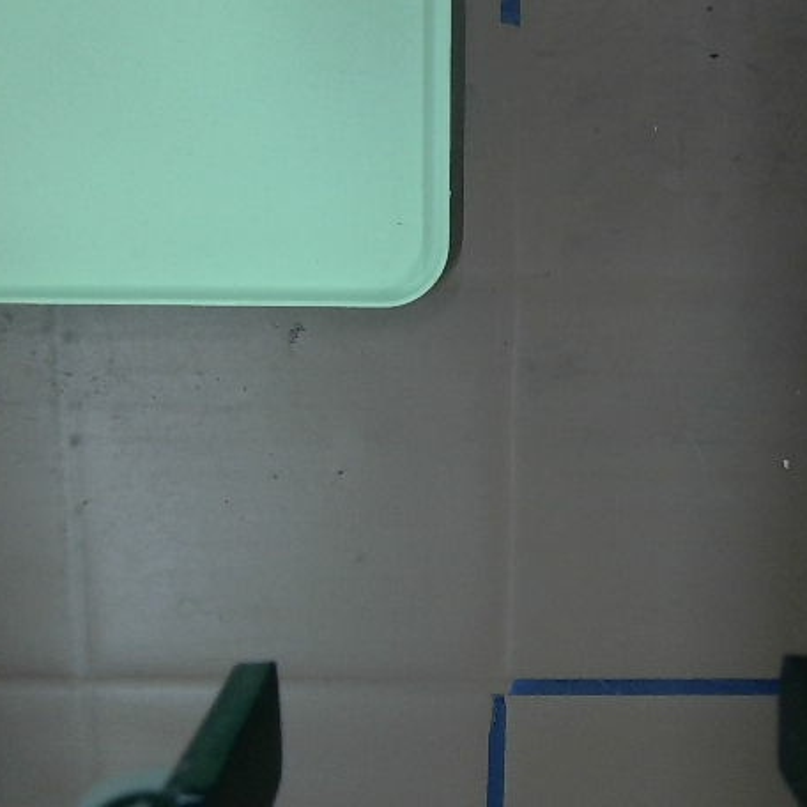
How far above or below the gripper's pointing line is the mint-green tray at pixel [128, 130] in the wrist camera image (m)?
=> Up by 0.163 meters.
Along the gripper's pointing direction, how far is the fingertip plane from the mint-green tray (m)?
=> 0.288 meters.
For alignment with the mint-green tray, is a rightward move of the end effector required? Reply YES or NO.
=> NO.
